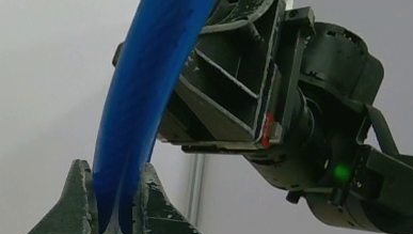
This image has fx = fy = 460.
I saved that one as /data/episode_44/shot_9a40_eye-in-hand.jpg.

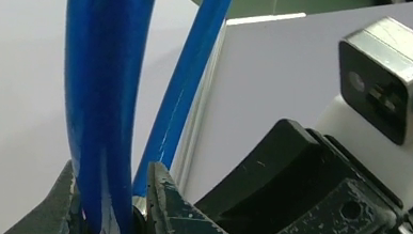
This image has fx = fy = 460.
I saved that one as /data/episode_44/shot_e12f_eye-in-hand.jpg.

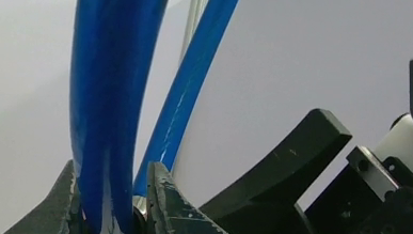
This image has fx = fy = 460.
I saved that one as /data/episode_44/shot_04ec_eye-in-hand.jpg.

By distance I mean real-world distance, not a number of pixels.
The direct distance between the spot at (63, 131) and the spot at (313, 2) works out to 62.5 centimeters.
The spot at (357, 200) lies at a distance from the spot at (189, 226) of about 16.5 centimeters.
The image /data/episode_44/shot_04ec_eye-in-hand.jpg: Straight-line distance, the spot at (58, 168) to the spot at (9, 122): 15.1 centimeters.
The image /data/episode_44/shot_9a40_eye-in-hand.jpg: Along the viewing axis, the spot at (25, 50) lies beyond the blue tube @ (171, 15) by 72.6 centimeters.
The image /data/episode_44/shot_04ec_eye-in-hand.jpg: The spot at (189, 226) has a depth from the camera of 9.6 centimeters.
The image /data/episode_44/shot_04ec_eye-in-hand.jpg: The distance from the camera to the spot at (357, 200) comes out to 24.2 centimeters.
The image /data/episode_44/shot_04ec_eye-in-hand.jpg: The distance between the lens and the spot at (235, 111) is 113.0 centimeters.
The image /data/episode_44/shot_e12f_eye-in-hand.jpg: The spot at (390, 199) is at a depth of 20.9 centimeters.
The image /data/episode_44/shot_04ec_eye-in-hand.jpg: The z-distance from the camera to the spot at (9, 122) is 80.3 centimeters.
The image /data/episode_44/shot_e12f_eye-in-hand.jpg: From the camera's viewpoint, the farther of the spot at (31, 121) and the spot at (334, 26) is the spot at (334, 26).
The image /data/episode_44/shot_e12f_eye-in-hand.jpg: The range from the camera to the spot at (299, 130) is 22.7 centimeters.
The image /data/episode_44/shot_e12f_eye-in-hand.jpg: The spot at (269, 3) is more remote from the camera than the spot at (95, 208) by 174.7 centimeters.
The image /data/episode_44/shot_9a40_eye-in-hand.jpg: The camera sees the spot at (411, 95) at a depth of 94.7 centimeters.
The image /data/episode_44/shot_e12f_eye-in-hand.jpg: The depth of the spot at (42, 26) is 83.4 centimeters.
